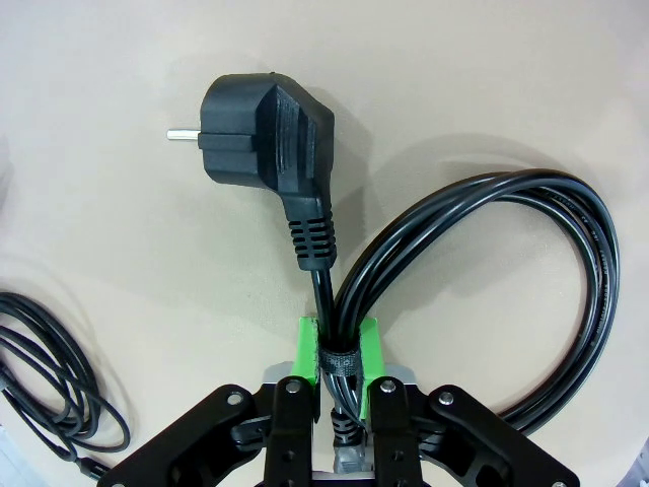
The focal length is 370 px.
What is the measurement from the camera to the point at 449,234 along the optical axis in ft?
0.46

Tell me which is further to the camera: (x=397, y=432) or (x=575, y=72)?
(x=575, y=72)

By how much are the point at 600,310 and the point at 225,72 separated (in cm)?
19.5

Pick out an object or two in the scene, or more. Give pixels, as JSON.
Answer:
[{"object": "coiled black power cable", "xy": [477, 255]}]

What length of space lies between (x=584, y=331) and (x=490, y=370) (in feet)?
0.17

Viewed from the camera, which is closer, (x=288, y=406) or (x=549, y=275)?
(x=288, y=406)

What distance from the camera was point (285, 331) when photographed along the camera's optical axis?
159 mm

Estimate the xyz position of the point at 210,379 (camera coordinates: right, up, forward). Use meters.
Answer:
(-0.059, -0.066, 0.173)

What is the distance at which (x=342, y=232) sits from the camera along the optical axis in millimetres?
141

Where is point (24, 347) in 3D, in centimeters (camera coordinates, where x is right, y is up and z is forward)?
(-17.1, -5.5, 15.3)

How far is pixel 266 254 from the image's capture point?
5.77 inches

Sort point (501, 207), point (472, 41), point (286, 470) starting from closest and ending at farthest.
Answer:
1. point (286, 470)
2. point (472, 41)
3. point (501, 207)

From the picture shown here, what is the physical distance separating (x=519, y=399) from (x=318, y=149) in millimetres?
166

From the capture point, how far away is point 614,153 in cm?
12.1

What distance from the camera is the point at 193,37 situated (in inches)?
4.59

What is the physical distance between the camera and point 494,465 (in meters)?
0.07

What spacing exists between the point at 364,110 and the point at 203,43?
0.218ft

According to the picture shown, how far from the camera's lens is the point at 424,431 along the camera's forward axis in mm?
93
